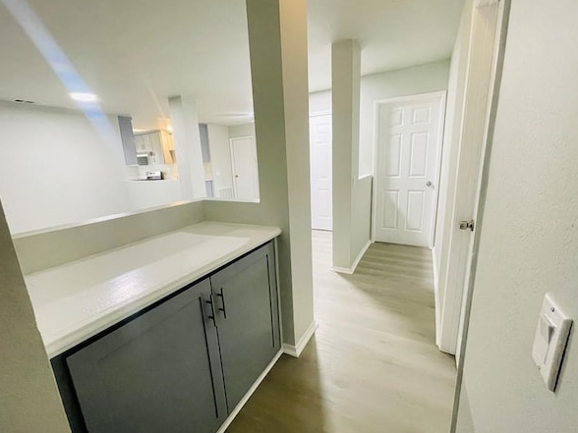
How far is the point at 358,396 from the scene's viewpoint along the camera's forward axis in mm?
1433

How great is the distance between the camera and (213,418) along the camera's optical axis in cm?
118

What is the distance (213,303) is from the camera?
112cm

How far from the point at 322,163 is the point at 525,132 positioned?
4.00 meters

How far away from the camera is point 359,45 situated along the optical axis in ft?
8.31

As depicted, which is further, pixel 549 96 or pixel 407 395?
pixel 407 395

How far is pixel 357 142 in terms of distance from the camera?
277cm

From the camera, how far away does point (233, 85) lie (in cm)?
363

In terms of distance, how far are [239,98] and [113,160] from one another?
2.78m

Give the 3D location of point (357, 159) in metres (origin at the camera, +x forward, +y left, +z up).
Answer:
(2.85, -0.75, 0.63)

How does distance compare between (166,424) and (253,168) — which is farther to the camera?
(253,168)

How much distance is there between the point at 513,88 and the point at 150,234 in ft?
5.56

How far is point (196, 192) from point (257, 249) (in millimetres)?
3227

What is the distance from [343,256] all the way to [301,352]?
1.34m

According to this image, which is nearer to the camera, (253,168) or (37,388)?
(37,388)

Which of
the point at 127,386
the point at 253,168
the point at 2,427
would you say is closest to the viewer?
the point at 2,427

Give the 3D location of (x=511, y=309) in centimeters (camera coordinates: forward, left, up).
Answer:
(55, -48, -20)

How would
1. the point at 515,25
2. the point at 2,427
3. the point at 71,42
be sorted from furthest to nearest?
1. the point at 71,42
2. the point at 515,25
3. the point at 2,427

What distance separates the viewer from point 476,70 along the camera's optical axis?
54.6 inches

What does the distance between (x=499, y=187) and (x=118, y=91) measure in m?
4.44

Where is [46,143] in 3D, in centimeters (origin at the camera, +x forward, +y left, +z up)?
(404, 383, 115)

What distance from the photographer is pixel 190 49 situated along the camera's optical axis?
2436 mm

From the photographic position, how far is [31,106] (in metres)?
3.86
